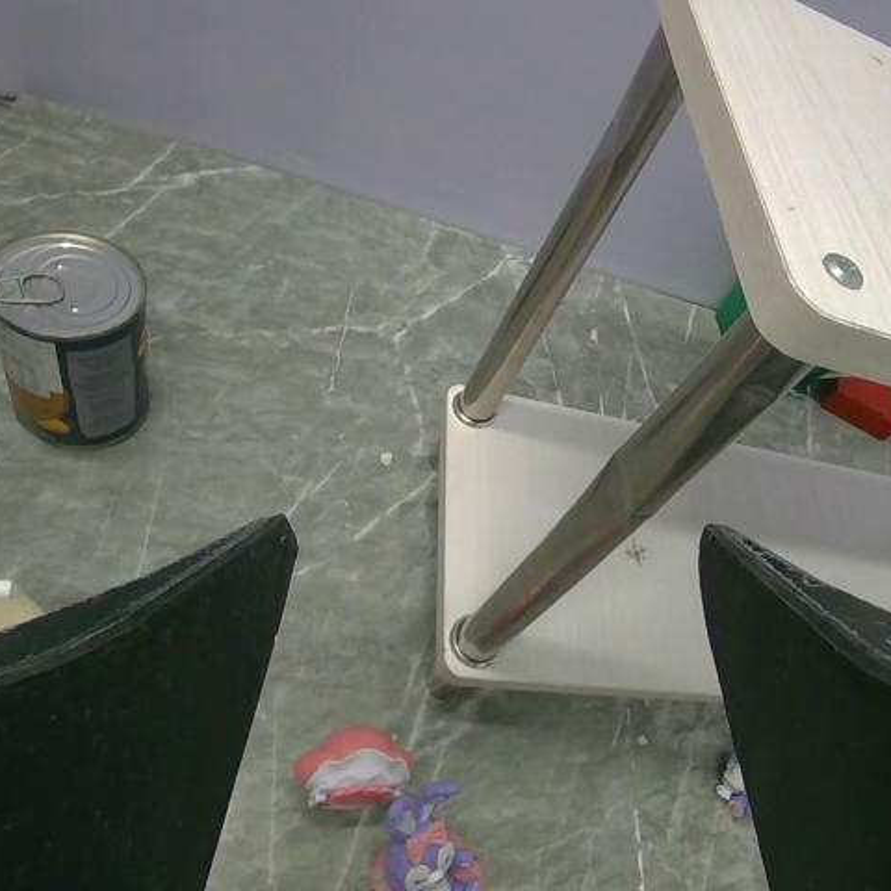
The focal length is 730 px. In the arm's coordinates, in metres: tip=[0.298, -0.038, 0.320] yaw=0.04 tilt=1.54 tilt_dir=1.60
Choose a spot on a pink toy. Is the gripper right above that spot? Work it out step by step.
Pink toy: pixel (357, 769)
Where the gripper would land: (281, 812)
Gap right in the picture ≈ 0.025 m
Gap up in the picture ≈ 0.012 m
Picture right, in the arm's axes = (cos(yaw), sin(yaw)) = (cos(0.04), sin(0.04)) = (0.999, 0.040)
Picture up, in the arm's axes = (-sin(yaw), cos(yaw)) = (-0.040, 0.999)
Move = gap right · picture right + gap up · picture up = 0.025 · (0.999, 0.040) + 0.012 · (-0.040, 0.999) = (0.024, 0.013) m
Goal = tip + move = (0.298, -0.038) + (0.024, 0.013) = (0.322, -0.025) m
Distance to move = √(0.024² + 0.013²) = 0.027 m
Lined up (within 0.02 m)? 0.027 ≥ 0.02, so no
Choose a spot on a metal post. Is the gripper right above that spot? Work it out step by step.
Metal post: pixel (648, 103)
Where the gripper would land: (281, 812)
Gap right in the picture ≈ 0.058 m
Gap up in the picture ≈ 0.217 m
Picture right, in the arm's axes = (cos(yaw), sin(yaw)) = (cos(0.04), sin(0.04)) = (0.999, 0.040)
Picture up, in the arm's axes = (-sin(yaw), cos(yaw)) = (-0.040, 0.999)
Move = gap right · picture right + gap up · picture up = 0.058 · (0.999, 0.040) + 0.217 · (-0.040, 0.999) = (0.049, 0.219) m
Goal = tip + move = (0.298, -0.038) + (0.049, 0.219) = (0.347, 0.181) m
Distance to move = √(0.049² + 0.219²) = 0.224 m
Lined up (within 0.02 m)? 0.224 ≥ 0.02, so no
